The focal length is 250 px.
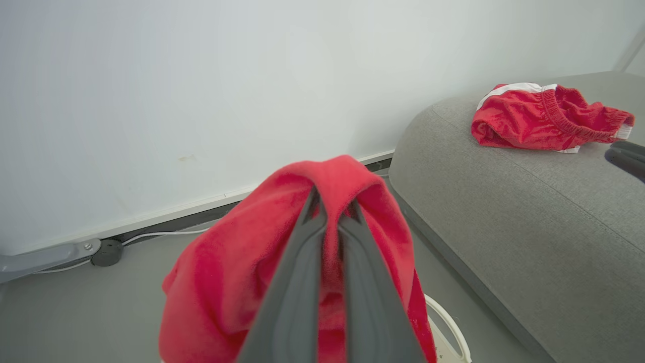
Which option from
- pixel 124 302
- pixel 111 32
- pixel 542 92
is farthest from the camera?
pixel 124 302

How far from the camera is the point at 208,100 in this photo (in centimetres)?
42.6

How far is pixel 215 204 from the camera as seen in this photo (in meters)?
0.568

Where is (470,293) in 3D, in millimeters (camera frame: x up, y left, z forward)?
(-246, -305, 490)

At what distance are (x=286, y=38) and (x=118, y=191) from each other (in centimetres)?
41.9

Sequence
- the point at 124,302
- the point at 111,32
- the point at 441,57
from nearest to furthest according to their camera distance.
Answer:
the point at 111,32 → the point at 124,302 → the point at 441,57

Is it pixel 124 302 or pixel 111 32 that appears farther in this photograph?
pixel 124 302

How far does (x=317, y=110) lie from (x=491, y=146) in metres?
0.337

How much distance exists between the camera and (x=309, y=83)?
497mm

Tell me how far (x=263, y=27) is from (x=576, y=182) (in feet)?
1.677

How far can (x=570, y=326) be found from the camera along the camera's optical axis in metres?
0.305

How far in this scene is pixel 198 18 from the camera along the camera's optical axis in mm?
346

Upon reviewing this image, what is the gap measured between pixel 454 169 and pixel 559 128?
151 millimetres

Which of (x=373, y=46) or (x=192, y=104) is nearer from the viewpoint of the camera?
(x=192, y=104)

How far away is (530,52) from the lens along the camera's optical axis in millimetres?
748

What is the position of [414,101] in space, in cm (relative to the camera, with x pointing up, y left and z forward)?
(19.7, -25.6, 67.1)

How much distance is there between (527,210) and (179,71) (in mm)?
559

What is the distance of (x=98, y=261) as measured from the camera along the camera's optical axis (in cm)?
46.4

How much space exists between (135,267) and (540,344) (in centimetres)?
73.0

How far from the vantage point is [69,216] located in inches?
16.94

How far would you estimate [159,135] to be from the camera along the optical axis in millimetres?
425

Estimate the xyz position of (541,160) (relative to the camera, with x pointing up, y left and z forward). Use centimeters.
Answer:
(1.9, -32.4, 35.1)

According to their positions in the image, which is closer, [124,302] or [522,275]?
[522,275]
